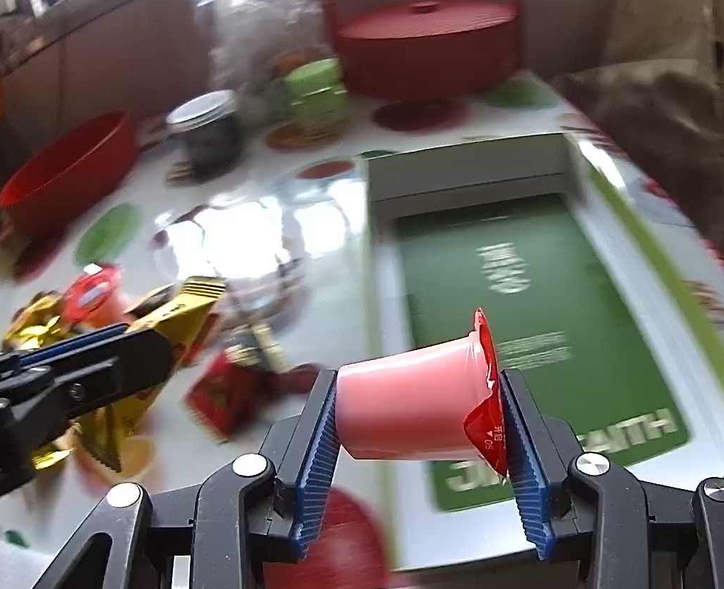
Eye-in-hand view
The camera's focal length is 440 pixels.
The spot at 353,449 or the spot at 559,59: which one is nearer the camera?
Looks like the spot at 353,449.

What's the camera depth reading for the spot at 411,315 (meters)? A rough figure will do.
Somewhere near 0.23 m.

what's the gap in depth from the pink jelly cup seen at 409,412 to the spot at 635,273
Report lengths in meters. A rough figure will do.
by 0.11 m

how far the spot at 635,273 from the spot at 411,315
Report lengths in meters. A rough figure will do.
Somewhere around 0.13 m.

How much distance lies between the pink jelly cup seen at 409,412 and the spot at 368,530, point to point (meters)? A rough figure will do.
My estimate is 0.10 m.

